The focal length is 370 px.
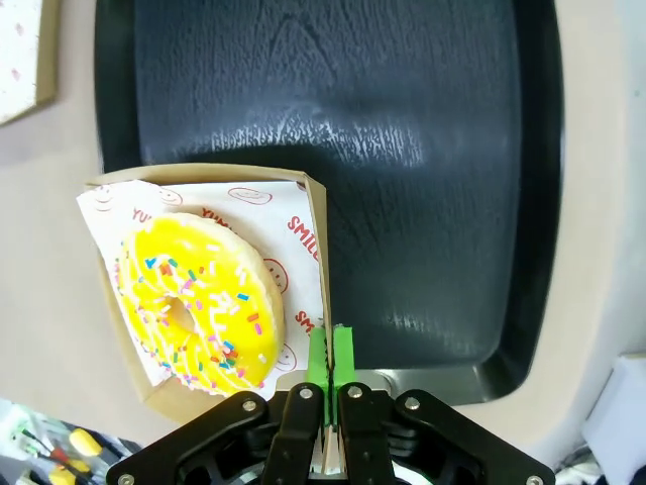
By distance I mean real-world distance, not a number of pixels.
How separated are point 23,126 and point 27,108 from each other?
0.023 metres

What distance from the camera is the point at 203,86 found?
20.6 cm

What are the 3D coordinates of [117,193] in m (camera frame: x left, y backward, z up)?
(0.096, -0.151, 0.027)

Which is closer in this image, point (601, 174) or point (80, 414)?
point (601, 174)

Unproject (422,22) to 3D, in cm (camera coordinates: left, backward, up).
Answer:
(-5.9, -18.4, 13.7)

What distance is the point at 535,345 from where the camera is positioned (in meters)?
0.220

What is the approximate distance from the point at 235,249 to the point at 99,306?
0.213m

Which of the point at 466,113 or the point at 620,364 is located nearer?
the point at 466,113

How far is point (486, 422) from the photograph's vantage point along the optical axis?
0.280 meters

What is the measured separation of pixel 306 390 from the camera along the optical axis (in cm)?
10.2

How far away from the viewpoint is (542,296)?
0.210 metres

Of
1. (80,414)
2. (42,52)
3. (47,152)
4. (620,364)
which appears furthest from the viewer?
(620,364)

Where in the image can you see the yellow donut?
[198, 309]

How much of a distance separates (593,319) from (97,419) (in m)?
0.504

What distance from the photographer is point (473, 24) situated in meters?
0.181

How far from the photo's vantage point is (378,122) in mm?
207

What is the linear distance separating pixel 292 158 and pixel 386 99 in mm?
67

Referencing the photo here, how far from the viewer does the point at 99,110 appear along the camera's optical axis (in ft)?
0.628
